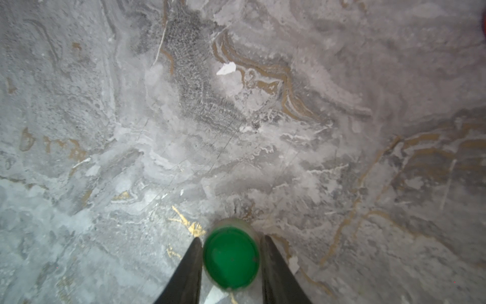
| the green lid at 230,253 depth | 8.4 cm |
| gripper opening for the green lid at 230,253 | 2.8 cm |
